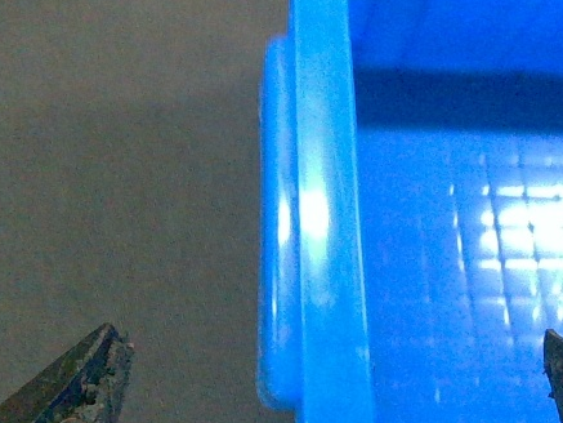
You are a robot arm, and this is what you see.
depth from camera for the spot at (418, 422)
25.1 centimeters.
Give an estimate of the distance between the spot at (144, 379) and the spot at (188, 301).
4.6 centimeters.
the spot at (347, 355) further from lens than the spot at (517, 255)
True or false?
False.
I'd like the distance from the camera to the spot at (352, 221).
11.7 centimeters.
